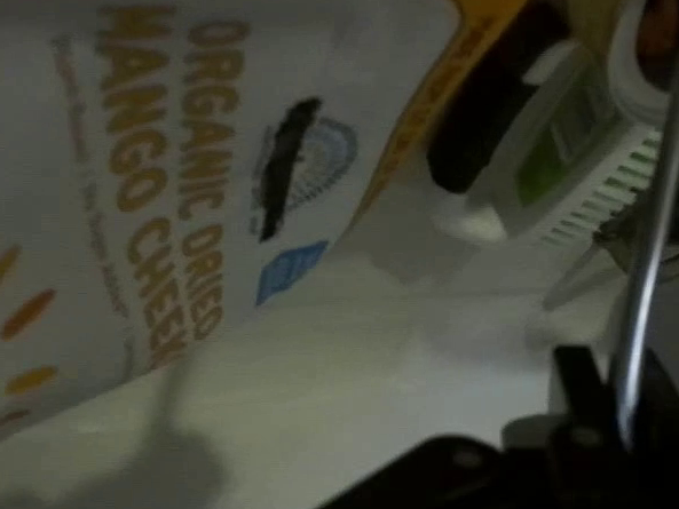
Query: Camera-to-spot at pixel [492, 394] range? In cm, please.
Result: 39.3 centimeters
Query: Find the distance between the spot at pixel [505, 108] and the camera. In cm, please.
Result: 24.2 centimeters
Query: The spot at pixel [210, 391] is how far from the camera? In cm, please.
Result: 31.6 centimeters
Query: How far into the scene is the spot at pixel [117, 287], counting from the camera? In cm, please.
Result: 16.6 centimeters
